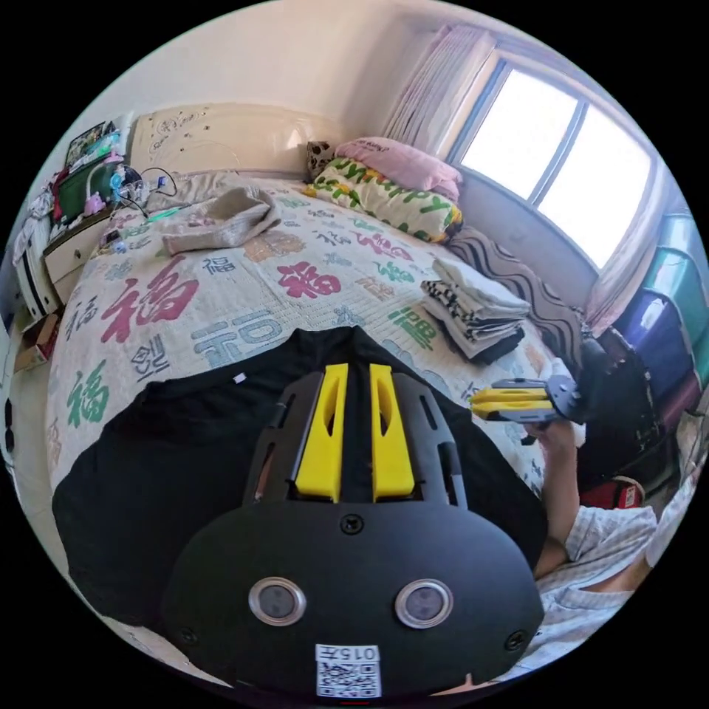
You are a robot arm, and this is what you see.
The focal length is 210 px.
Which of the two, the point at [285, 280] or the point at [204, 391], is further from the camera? The point at [285, 280], I'd say.
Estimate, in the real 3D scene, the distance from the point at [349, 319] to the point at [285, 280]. Best guess: 15 cm.
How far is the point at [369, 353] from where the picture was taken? About 31 cm.
